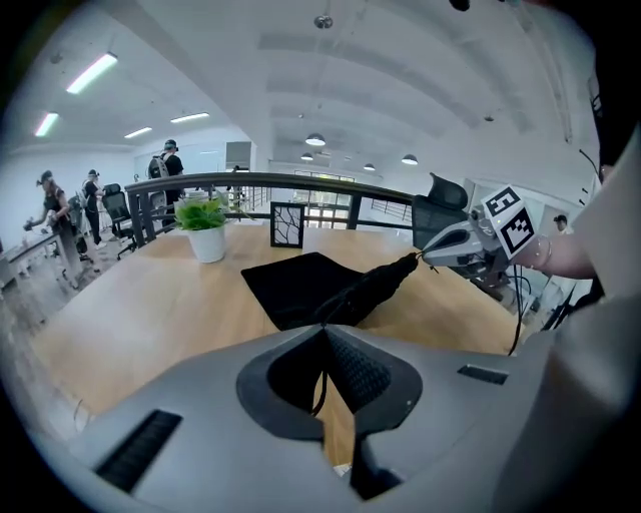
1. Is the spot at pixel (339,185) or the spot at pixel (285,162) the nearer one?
The spot at pixel (339,185).
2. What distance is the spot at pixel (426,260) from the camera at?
23.7 centimetres.
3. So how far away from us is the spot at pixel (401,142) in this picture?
420.1 centimetres.
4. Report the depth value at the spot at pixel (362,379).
6.5 centimetres.
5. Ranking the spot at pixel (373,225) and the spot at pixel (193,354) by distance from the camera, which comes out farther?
The spot at pixel (373,225).
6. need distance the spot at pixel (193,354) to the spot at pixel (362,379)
23.0 centimetres.
